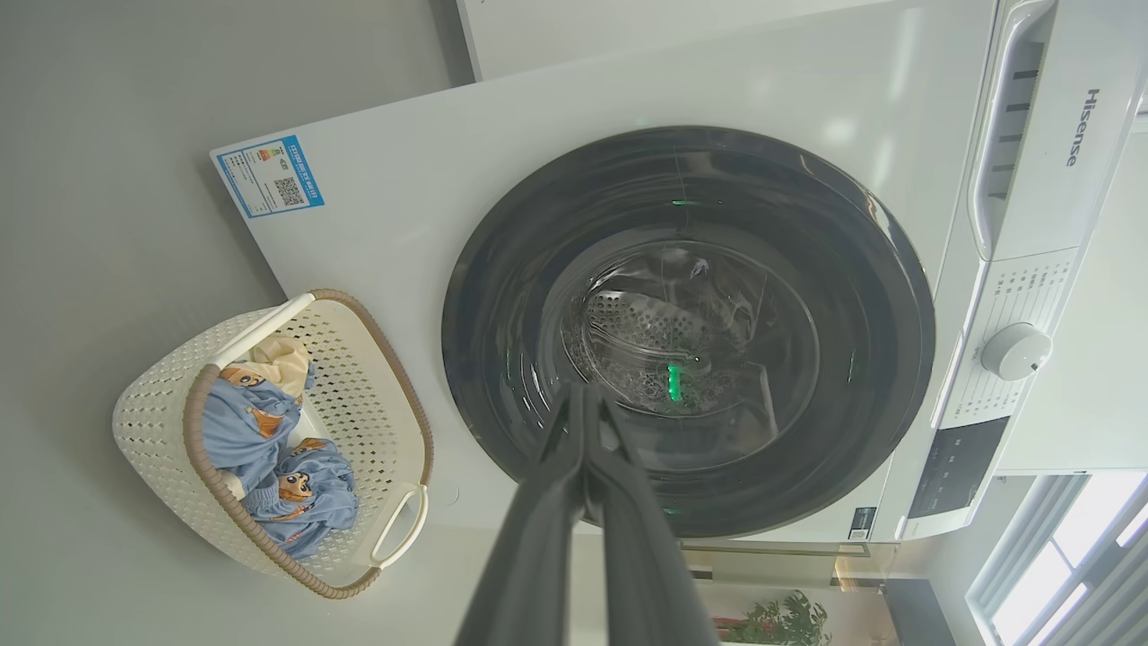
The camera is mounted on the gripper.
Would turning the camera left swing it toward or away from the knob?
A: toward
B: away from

B

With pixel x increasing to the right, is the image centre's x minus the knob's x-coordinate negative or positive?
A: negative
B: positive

A

